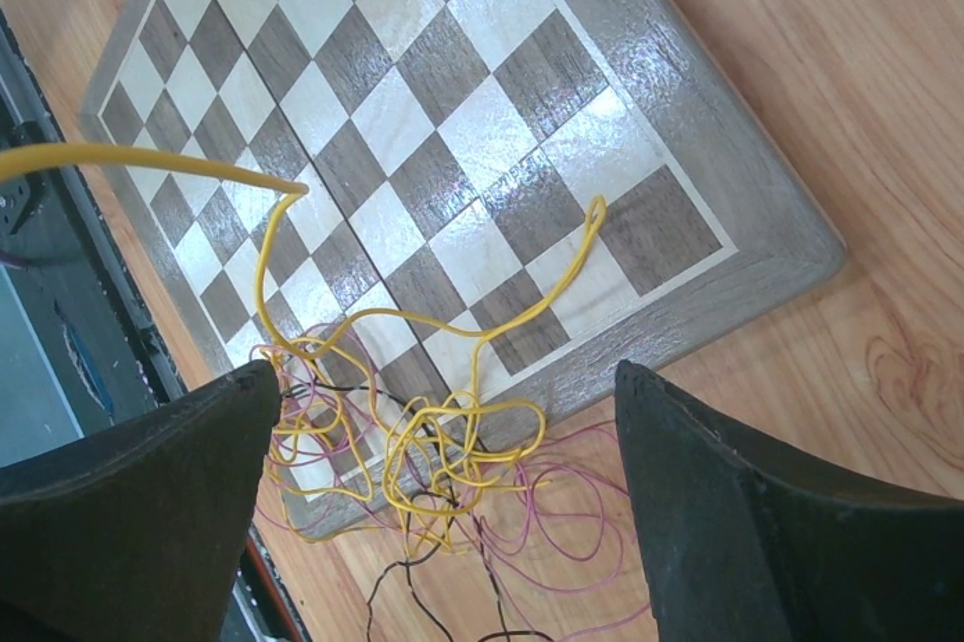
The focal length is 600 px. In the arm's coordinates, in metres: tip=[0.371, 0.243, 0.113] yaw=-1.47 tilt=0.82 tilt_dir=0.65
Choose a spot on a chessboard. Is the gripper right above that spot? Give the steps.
Chessboard: at (466, 101)
Spot straight below the gripper: (551, 317)
Gap right in the picture ≈ -0.034 m
Gap up in the picture ≈ 0.076 m
Picture right, in the arm's axes = (cos(yaw), sin(yaw)) = (cos(-1.47), sin(-1.47)) = (0.101, -0.995)
Picture up, in the arm's axes = (-sin(yaw), cos(yaw)) = (0.995, 0.101)
Move = gap right * picture right + gap up * picture up = -0.034 * (0.101, -0.995) + 0.076 * (0.995, 0.101) = (0.072, 0.042) m
Goal = tip + move = (0.371, 0.243) + (0.072, 0.042) = (0.443, 0.285) m
Length of the move = sqrt(0.072^2 + 0.042^2) = 0.083 m
Lined up (within 0.02 m)? 0.083 >= 0.02, so no
